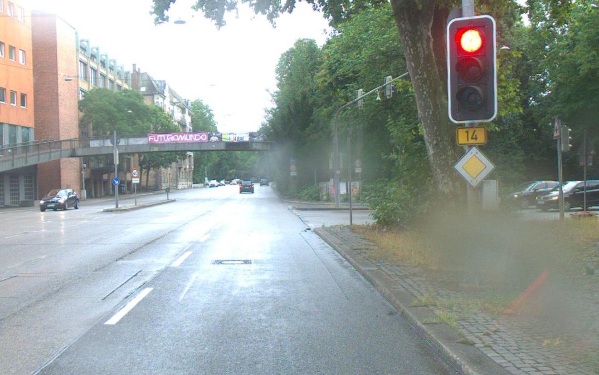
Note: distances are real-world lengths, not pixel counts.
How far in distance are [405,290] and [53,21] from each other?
244 ft

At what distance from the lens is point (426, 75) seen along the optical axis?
2266 cm

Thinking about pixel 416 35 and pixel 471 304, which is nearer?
pixel 471 304

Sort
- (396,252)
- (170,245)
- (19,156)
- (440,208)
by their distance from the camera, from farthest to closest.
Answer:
1. (19,156)
2. (440,208)
3. (170,245)
4. (396,252)

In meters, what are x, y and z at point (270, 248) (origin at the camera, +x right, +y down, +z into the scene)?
(-0.70, 1.38, 17.43)

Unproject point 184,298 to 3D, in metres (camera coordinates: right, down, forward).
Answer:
(-1.53, 1.41, 9.74)

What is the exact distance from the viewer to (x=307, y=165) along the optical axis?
6219 centimetres

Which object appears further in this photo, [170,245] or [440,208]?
[440,208]

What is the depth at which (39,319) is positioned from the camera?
8.25 metres

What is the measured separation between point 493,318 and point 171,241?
13.5 m

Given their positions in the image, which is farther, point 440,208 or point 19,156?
point 19,156

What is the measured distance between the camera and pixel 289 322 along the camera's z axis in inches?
321

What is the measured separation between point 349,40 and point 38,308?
52388 millimetres

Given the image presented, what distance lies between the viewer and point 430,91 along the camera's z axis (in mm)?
22638

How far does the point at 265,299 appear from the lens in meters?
9.75

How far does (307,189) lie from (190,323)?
5208cm

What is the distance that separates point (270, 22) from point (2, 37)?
151ft

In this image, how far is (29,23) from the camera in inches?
2772

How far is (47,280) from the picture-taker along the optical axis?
1201 cm

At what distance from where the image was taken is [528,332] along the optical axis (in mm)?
7151

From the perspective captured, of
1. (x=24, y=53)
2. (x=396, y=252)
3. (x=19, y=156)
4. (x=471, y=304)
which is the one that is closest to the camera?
(x=471, y=304)

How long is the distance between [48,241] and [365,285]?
12456 millimetres

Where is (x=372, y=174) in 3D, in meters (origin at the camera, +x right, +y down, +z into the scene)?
(5.71, -0.97, 58.26)
